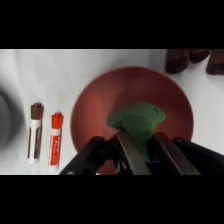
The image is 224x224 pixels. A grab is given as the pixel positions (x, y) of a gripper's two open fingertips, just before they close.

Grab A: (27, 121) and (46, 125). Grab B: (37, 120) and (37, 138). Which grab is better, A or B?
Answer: A

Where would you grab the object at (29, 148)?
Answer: [[27, 131], [46, 135]]

